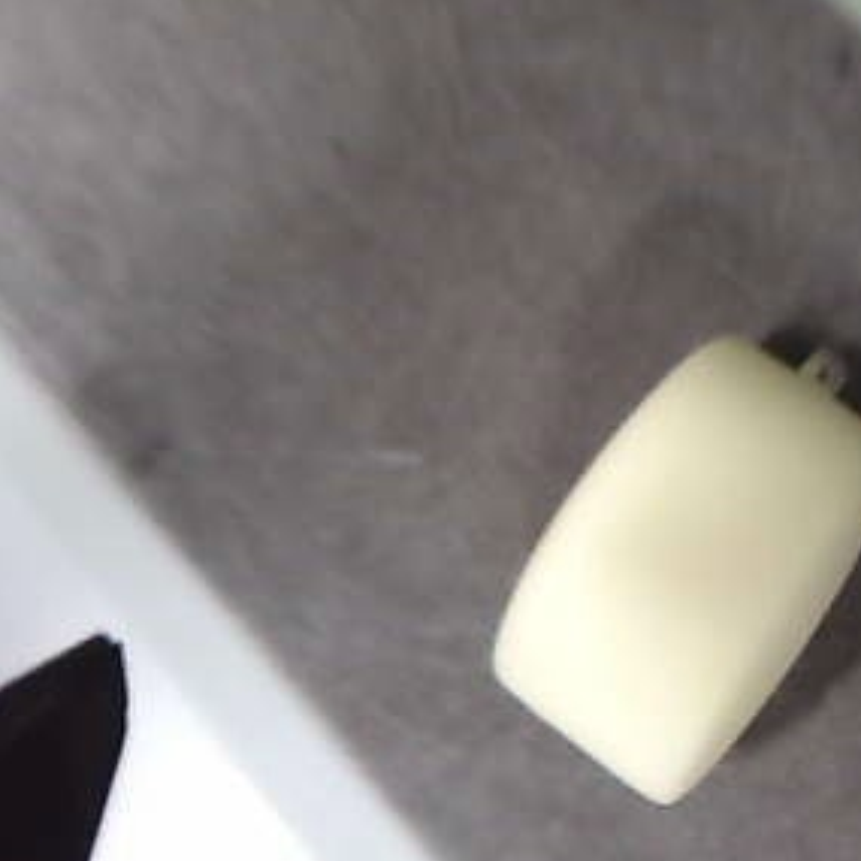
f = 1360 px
Would the smooth bun make it through a 2 cm-wide passage? Reply YES or NO. -> NO
How far does the smooth bun extend at its longest? (Unit: cm) -> 7.0 cm.
